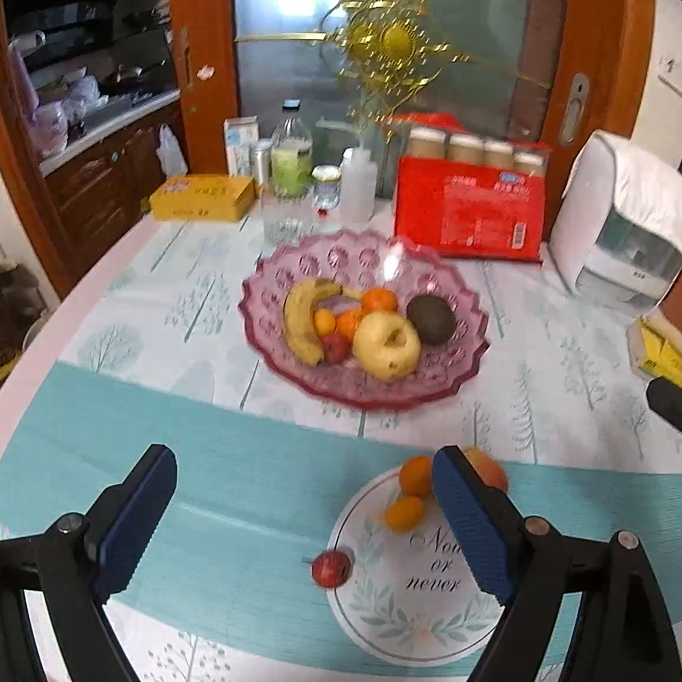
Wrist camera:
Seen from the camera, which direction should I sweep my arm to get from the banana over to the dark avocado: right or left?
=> right
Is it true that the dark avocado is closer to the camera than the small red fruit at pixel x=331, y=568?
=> no
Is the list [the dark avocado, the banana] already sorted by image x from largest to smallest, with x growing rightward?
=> yes
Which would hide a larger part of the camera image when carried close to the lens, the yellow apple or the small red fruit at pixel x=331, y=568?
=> the yellow apple
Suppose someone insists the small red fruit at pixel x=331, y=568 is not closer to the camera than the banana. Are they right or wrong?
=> wrong
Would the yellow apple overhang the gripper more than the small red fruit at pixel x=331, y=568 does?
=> yes
